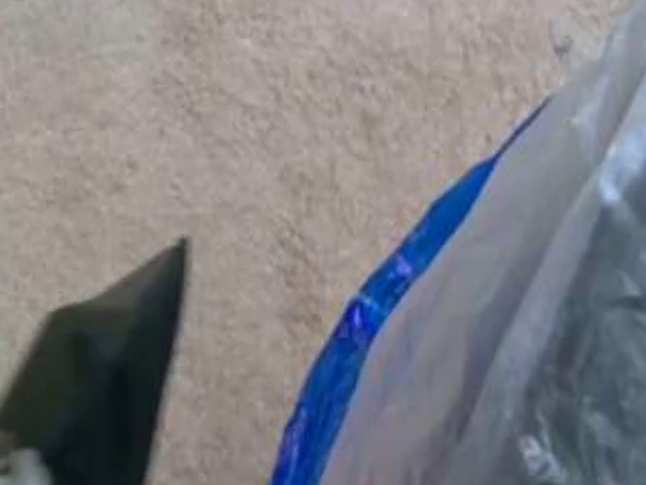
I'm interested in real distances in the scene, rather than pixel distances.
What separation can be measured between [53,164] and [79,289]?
0.041m

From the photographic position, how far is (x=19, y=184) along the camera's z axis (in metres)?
0.290

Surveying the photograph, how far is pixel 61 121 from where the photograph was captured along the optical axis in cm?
29.7

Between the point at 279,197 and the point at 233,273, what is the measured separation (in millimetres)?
33

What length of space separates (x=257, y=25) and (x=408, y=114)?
0.075 metres

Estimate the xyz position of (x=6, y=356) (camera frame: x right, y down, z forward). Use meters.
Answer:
(-0.127, 0.035, 0.281)

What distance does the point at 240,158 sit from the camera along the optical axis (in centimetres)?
31.0

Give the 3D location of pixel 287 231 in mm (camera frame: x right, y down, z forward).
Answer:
(-15, -3, 310)

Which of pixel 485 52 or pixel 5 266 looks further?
pixel 485 52

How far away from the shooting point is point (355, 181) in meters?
0.319

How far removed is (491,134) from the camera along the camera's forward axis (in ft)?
1.095

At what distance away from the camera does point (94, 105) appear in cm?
30.0

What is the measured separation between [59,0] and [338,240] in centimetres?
14.2

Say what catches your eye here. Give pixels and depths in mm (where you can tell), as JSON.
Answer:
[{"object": "trash bin", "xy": [322, 434]}, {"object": "floor", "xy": [62, 73], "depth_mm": 300}]

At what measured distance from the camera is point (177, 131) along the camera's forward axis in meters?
0.306

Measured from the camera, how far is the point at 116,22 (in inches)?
12.07
